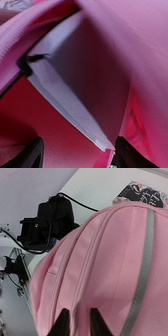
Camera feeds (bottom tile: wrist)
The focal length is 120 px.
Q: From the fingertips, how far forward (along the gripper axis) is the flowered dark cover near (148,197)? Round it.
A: 30 cm
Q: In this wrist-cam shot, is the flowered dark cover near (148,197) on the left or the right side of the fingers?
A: right
